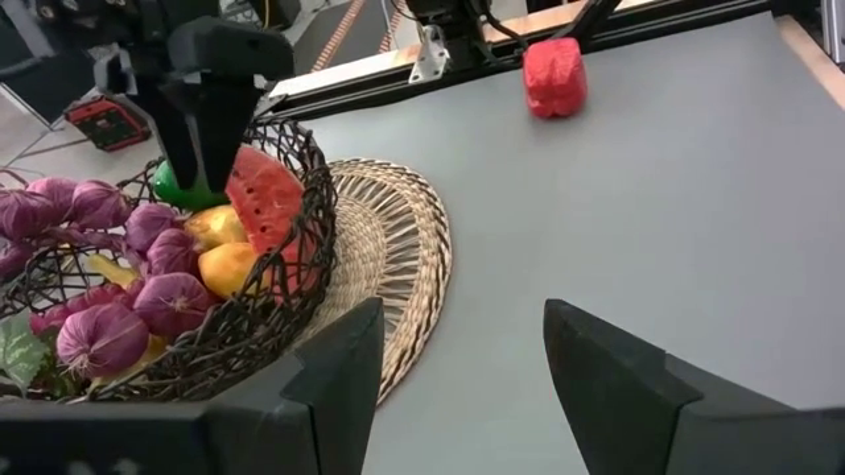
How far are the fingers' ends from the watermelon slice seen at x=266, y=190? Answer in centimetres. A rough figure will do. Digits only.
28

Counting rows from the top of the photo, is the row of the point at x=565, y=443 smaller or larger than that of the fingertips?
larger

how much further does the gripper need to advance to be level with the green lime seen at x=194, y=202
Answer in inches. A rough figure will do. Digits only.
13

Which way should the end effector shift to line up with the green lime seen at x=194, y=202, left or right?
left

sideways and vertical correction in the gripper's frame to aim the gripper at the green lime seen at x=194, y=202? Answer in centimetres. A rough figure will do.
24 to the left, 5 down

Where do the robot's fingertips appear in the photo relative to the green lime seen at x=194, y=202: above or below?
below

